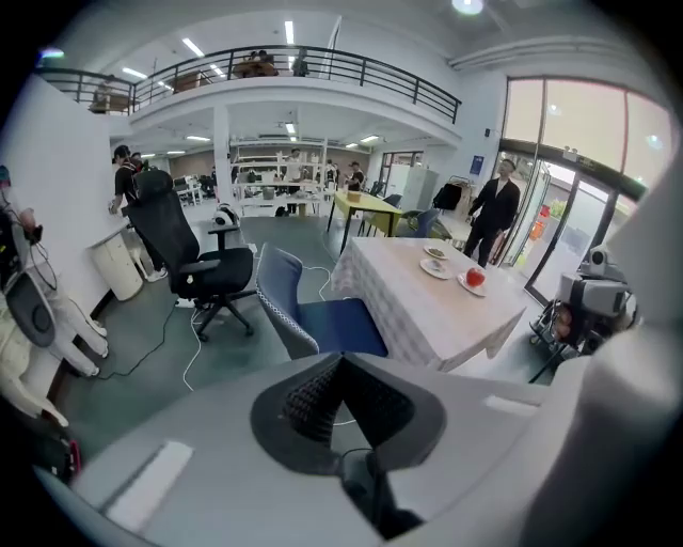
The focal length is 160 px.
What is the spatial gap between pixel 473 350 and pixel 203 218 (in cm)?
517.1

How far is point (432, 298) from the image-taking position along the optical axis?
20.00 inches

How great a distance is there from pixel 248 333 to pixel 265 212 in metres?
3.593

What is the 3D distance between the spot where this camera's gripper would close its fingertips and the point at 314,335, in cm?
64.9

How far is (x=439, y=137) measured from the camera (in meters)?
2.792

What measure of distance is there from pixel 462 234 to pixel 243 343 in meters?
3.498

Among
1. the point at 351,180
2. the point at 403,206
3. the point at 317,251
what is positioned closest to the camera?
the point at 317,251

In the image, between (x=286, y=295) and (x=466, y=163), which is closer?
(x=286, y=295)

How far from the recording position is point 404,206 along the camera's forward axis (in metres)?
4.877

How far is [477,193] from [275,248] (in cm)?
420.3

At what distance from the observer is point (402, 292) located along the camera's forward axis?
0.520 meters

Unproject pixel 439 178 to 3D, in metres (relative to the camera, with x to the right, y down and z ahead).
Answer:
(2.815, -2.695, 3.805)

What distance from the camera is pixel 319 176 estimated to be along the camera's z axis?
127.21 inches

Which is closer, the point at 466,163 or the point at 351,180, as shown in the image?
the point at 466,163

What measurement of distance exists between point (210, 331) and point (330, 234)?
229.7 centimetres

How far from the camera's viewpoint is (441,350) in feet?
1.122

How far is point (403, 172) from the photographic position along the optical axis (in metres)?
5.012

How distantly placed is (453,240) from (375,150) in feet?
19.044

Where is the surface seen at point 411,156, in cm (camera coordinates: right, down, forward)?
(251.3, -414.6, 472.5)

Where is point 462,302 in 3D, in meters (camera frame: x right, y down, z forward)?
(0.446, 0.109, 0.503)

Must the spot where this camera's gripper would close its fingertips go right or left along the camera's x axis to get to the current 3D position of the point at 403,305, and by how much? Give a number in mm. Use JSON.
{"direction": "right", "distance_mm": 187}

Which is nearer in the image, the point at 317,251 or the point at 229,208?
the point at 317,251

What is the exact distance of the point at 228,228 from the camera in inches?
43.52

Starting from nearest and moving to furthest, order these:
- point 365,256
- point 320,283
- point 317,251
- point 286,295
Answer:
point 286,295
point 365,256
point 320,283
point 317,251

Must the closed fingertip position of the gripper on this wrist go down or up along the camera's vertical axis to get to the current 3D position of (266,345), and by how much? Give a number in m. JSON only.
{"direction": "down", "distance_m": 0.465}

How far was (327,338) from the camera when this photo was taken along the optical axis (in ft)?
2.303

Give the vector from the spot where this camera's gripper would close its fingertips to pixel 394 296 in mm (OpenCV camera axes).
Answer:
(167, 23, 396)
